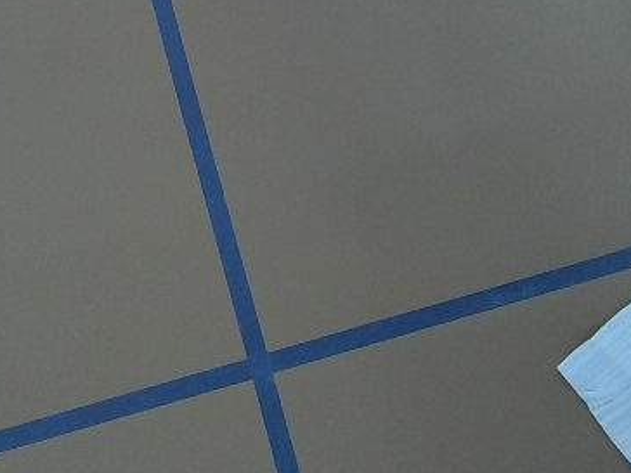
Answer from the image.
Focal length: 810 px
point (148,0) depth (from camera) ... 42 cm
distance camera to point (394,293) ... 40 cm
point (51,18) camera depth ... 41 cm
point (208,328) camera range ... 39 cm
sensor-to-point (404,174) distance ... 41 cm
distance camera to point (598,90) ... 42 cm
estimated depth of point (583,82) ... 42 cm
